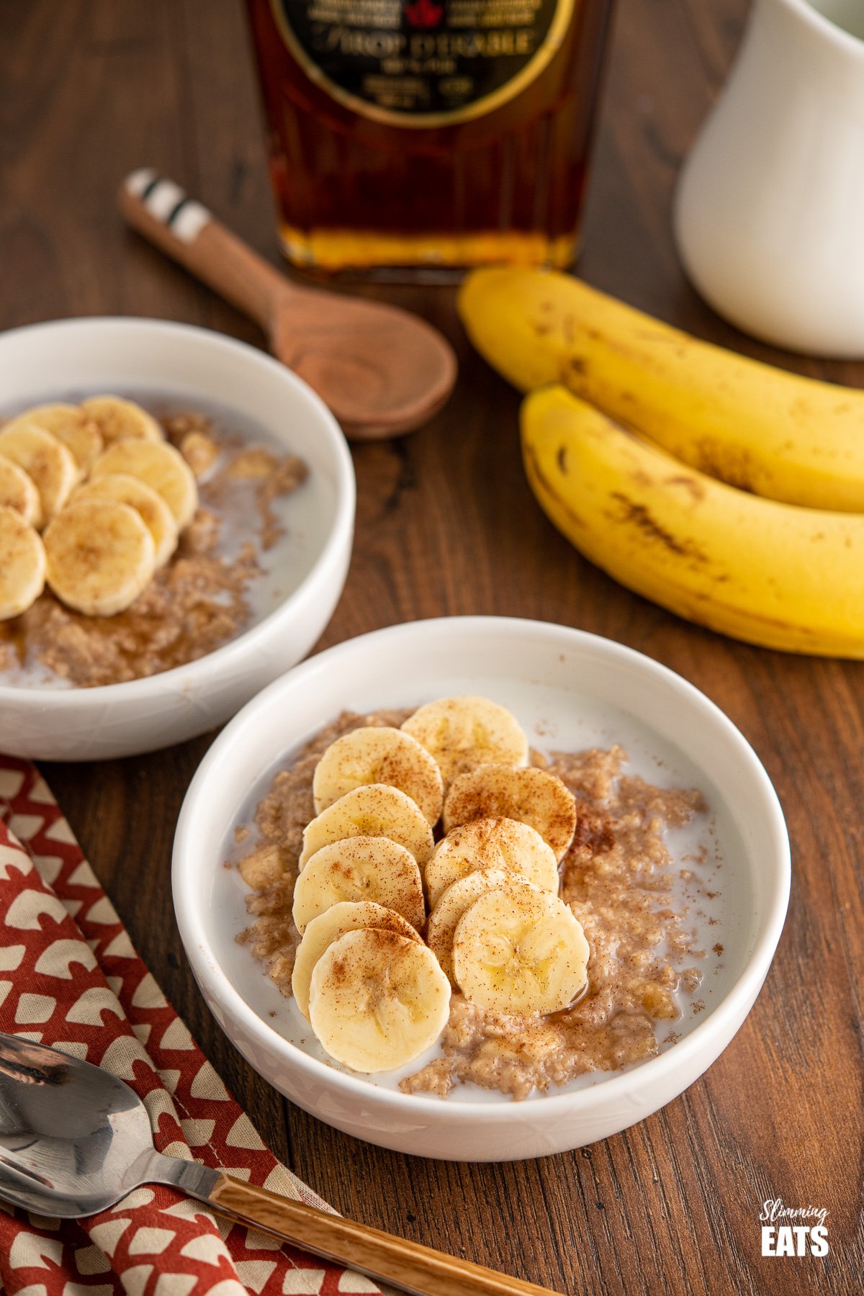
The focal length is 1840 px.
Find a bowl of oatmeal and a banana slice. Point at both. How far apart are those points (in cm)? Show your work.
Bowl of oatmeal: pixel (478, 933), depth ≈ 44.8 cm
Banana slice: pixel (377, 999), depth ≈ 43.7 cm
Offset across the image ≈ 2.8 cm
Depth offset = 44.8 − 43.7 = 1.1 cm
Straight-line distance = √(offset across the image² + depth offset²) = √(2.8² + 1.1²) = 3.0 cm
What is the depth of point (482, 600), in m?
0.59
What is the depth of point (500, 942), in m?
0.45
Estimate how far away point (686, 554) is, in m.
0.55
